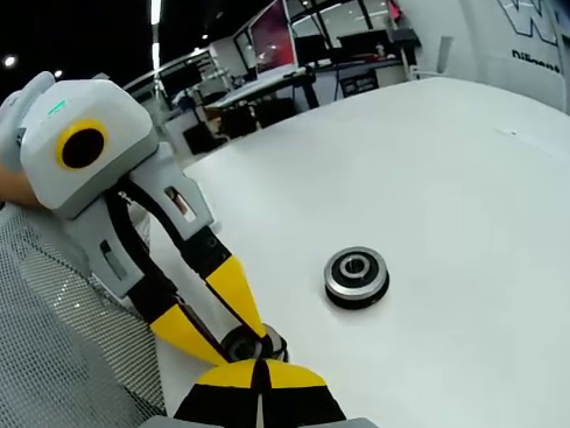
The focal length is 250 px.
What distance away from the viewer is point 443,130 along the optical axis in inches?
13.52

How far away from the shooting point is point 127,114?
9.5cm

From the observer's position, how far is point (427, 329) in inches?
4.71

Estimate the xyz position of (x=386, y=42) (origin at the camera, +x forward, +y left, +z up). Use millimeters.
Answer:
(1827, -1016, 1671)

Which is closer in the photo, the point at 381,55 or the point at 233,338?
the point at 233,338

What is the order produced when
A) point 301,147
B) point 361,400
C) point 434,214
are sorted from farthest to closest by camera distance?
point 301,147 > point 434,214 > point 361,400

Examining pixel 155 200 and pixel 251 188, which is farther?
pixel 251 188

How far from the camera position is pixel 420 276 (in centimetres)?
15.2

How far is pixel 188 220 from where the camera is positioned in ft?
0.425

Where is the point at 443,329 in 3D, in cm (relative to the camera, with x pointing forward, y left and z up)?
(11.5, -9.8, -6.6)

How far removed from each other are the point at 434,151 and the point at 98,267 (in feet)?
1.255

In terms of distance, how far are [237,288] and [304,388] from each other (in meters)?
0.068

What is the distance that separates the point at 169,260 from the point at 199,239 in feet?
0.503

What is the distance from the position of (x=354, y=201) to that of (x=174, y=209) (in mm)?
178

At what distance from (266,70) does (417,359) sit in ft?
2.741

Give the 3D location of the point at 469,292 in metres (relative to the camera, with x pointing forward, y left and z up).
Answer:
(0.127, -0.127, -0.048)

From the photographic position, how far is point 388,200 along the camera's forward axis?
232mm

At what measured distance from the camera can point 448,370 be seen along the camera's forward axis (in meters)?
0.094

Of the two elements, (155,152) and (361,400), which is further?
(155,152)

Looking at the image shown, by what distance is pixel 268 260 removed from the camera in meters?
0.209

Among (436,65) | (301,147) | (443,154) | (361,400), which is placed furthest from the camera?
(436,65)

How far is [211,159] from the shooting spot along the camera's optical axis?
0.529m

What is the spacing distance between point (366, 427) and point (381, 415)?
0.067 m
